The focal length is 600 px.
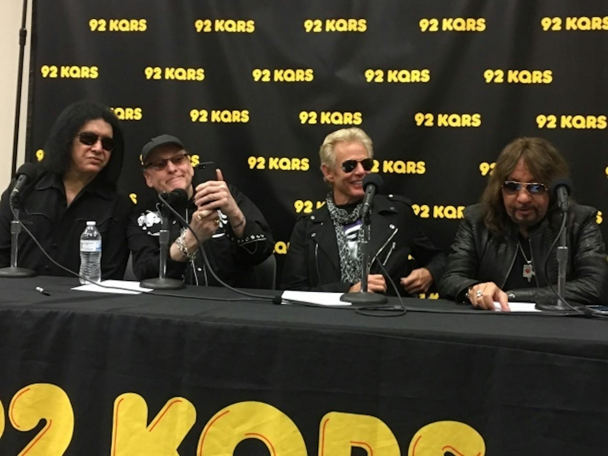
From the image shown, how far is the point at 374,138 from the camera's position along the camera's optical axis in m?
2.92

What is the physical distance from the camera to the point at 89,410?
1639 millimetres

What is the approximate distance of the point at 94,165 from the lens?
2617mm

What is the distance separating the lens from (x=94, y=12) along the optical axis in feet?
10.2

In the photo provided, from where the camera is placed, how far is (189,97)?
307cm

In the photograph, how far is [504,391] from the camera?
57.3 inches

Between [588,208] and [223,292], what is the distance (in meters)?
1.39

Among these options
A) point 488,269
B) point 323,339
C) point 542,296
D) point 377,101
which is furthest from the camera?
point 377,101

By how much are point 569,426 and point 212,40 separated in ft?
7.88

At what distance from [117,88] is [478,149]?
183 cm

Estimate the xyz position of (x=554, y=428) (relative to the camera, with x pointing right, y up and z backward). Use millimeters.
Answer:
(594, -474, -1432)

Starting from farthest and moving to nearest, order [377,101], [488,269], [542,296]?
[377,101], [488,269], [542,296]

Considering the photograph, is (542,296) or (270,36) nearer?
(542,296)

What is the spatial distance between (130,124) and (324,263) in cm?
129

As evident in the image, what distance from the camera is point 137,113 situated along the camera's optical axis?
310 centimetres

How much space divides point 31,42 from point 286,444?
2.63 metres

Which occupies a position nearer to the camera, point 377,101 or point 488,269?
point 488,269

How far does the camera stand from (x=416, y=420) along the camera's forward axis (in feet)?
4.89

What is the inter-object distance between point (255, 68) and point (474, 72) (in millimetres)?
1055

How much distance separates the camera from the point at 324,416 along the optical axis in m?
1.52

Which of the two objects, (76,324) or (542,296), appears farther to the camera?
(542,296)

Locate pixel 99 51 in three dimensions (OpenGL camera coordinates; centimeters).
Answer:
(-105, 91, -310)

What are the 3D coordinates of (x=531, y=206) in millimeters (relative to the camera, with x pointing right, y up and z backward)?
(845, 79, -2246)
